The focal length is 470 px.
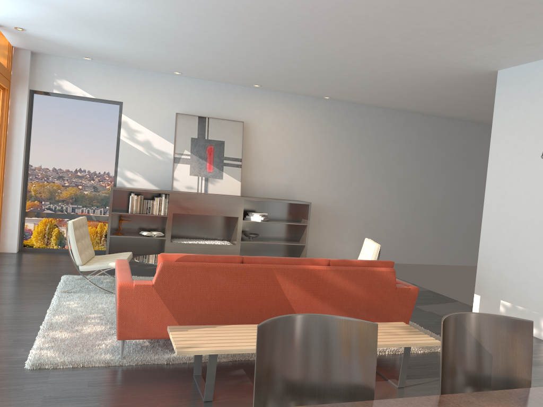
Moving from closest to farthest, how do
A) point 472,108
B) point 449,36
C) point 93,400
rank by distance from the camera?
point 93,400 < point 449,36 < point 472,108

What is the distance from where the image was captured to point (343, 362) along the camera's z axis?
1.78 m

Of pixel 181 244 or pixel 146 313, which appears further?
pixel 181 244

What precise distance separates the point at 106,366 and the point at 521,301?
4569 millimetres

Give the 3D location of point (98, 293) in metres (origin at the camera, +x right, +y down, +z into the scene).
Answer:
(-1.94, 1.06, 5.28)

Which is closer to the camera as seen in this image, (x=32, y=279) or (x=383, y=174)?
(x=32, y=279)

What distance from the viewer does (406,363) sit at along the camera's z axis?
11.5 feet

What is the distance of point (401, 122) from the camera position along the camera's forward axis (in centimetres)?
966

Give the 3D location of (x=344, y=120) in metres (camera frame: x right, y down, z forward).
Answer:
(1.43, -1.55, 9.23)

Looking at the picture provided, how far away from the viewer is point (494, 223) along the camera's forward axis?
592 cm

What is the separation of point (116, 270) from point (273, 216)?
500cm

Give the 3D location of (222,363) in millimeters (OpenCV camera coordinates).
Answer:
(-383, 1294, 3709)

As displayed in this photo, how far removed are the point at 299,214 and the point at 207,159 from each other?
2.01 meters

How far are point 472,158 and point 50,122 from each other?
27.7ft

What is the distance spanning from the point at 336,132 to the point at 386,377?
6.16 metres

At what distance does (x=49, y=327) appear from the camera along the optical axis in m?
4.08

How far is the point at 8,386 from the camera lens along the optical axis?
3.02m

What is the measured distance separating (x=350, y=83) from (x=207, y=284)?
502 centimetres

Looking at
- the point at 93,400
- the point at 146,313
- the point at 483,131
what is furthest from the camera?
the point at 483,131

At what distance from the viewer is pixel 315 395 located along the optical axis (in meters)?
1.77

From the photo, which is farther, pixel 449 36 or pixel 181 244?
pixel 181 244

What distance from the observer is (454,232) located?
405 inches

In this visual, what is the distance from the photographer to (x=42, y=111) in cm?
754
